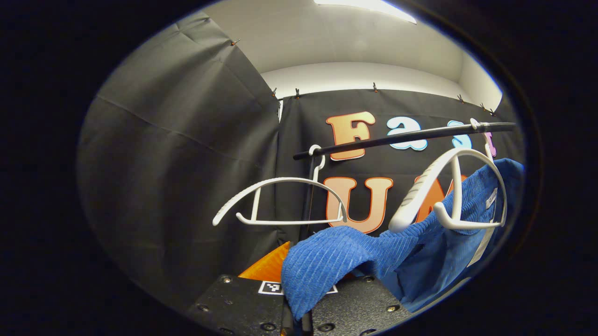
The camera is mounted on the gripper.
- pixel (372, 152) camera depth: 0.669 m
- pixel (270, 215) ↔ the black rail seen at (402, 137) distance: 0.740 m
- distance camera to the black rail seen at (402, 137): 0.205 m
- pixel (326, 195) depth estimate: 0.739 m
